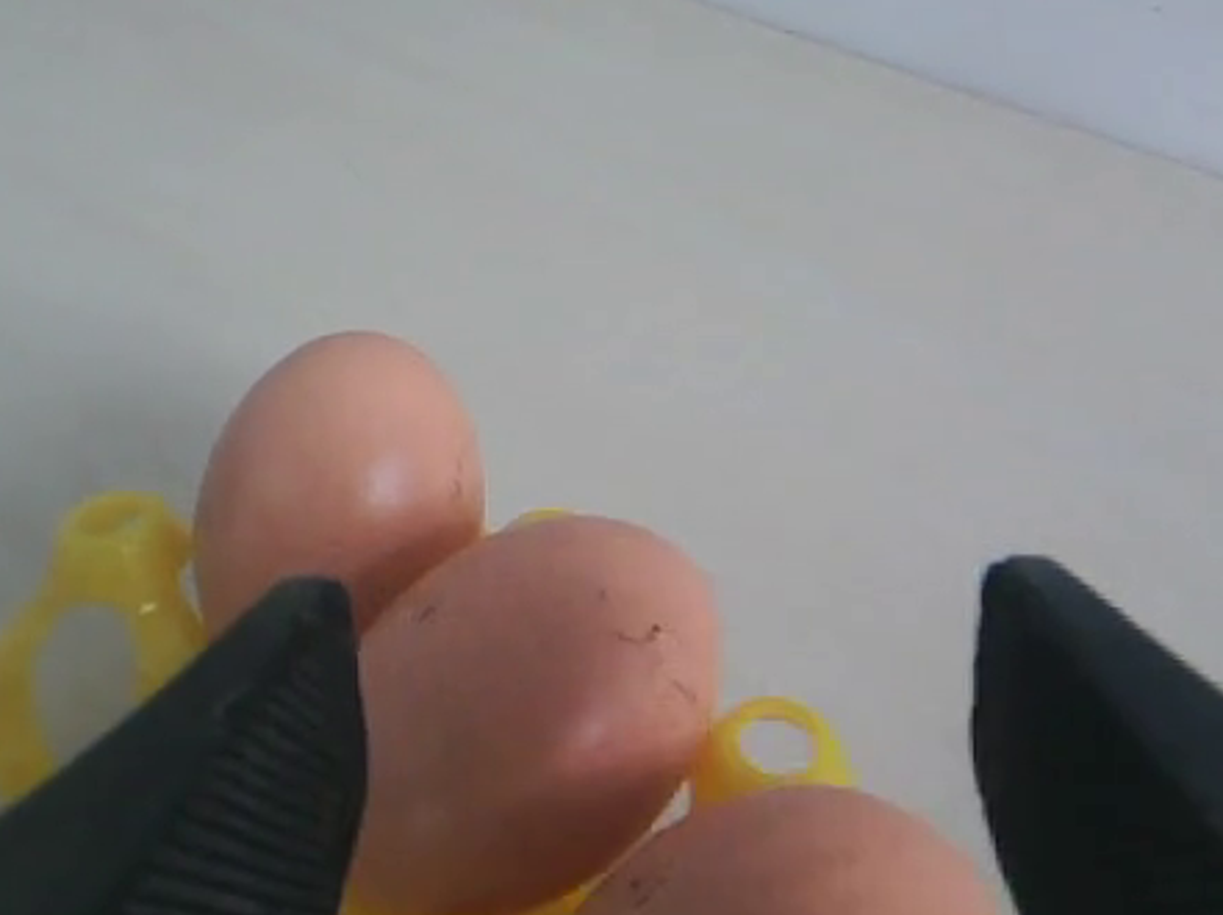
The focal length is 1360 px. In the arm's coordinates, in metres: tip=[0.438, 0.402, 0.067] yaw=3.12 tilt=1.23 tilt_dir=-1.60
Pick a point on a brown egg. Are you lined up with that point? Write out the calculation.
Brown egg: at (544, 675)
Spot straight below the gripper: (653, 883)
Offset right in the image ≈ -0.013 m
Offset up in the image ≈ 0.024 m
Image right, in the arm's axes = (cos(yaw), sin(yaw)) = (cos(3.12), sin(3.12)) = (-1.000, 0.022)
Image up, in the arm's axes = (-sin(yaw), cos(yaw)) = (-0.022, -1.000)
Move = offset right × image right + offset up × image up = -0.013 × (-1.000, 0.022) + 0.024 × (-0.022, -1.000) = (0.012, -0.024) m
Goal = tip + move = (0.438, 0.402) + (0.012, -0.024) = (0.450, 0.378) m
Length of the move = √(0.012² + (-0.024)²) = 0.027 m
Lined up (within 0.02 m)? 0.027 ≥ 0.02, so no
